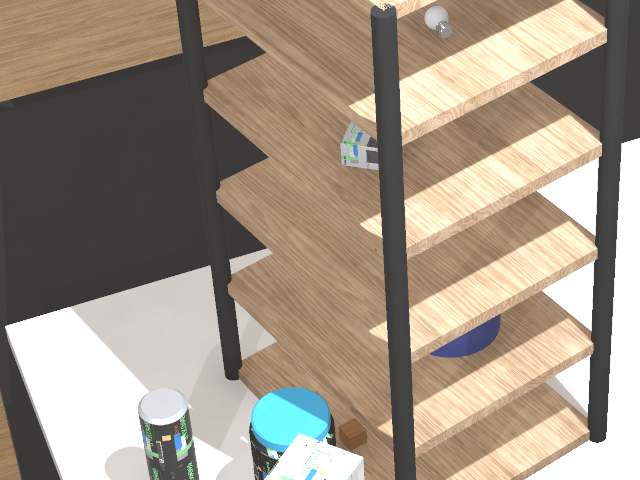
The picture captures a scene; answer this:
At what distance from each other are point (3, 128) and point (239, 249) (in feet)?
1.335

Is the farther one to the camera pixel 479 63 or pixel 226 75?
pixel 226 75

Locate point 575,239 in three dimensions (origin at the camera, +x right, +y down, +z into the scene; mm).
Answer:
(259, -1, 1999)

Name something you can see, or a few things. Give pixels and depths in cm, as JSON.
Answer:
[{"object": "cube", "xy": [352, 434], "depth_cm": 215.3}]

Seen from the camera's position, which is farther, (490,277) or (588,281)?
(588,281)

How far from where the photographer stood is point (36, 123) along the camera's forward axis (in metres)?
2.403

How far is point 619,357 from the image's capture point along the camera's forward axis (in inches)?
89.26

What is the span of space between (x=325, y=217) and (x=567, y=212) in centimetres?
51.3

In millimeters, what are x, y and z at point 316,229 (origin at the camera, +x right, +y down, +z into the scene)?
(-4, -11, 2035)

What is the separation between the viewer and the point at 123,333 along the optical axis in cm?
234.7

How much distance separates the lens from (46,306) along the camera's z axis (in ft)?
8.495

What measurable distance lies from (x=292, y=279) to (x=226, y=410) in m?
0.179

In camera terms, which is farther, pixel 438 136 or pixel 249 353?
pixel 249 353

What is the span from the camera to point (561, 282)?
2367 millimetres

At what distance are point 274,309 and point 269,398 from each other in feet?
0.434

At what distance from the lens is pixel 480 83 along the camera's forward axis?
1.760 m

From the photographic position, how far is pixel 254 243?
2.654m

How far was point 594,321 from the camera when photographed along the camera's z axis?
2.055m
